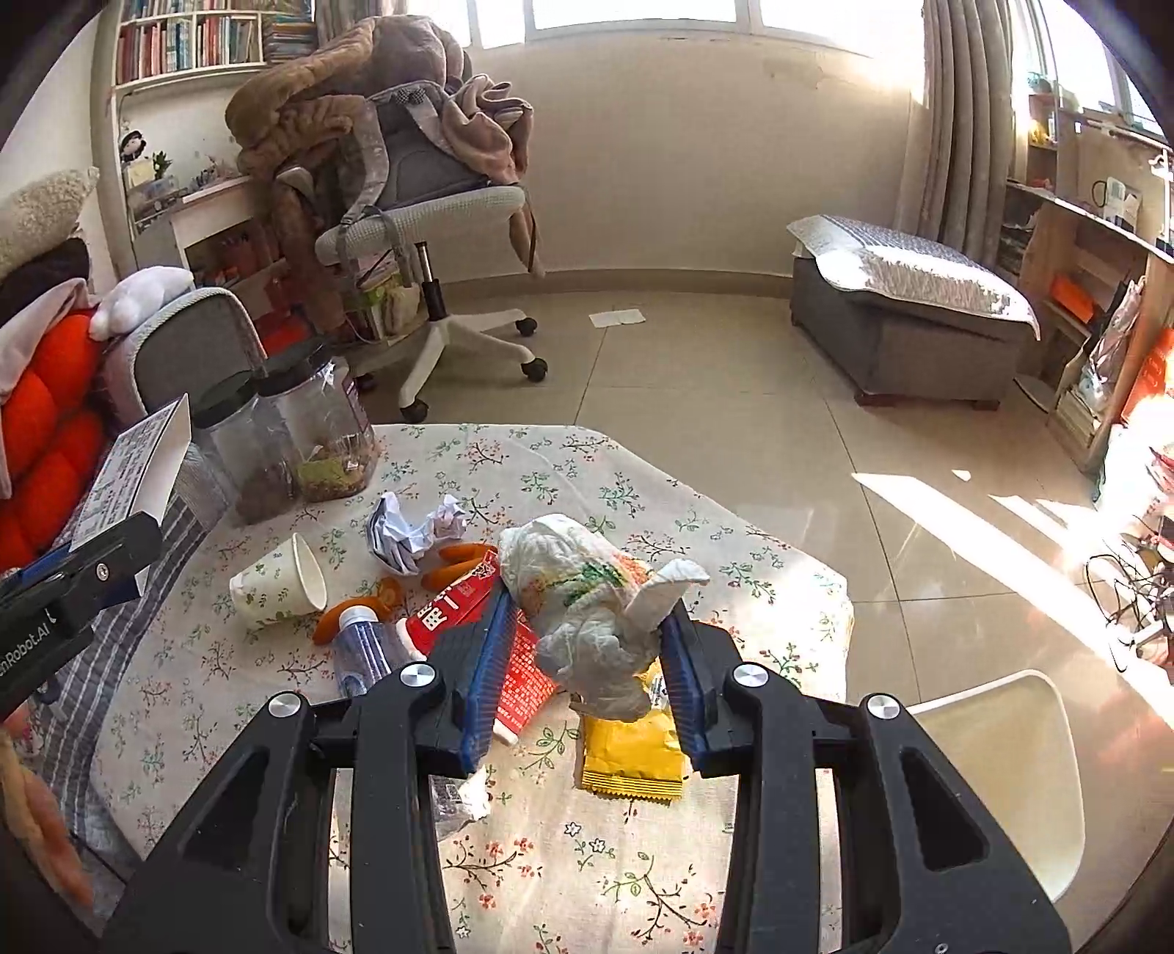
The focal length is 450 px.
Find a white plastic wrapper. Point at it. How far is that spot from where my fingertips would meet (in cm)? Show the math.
Where the fingertips would meet: at (591, 605), depth ≈ 12.9 cm
White plastic wrapper: at (593, 601), depth ≈ 9.6 cm
Ahead = object depth - fingertip depth = 9.6 - 12.9 = -3.3 cm
Right of the fingertips ≈ 0.0 cm
Down from the fingertips ≈ -1.0 cm
Total distance = sqrt(ahead^2 + right^2 + down^2) = sqrt((-3.3)^2 + 0.0^2 + (-1.0)^2) = 3.4 cm
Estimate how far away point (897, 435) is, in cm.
85.4
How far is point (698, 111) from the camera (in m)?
1.14
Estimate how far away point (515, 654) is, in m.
0.22
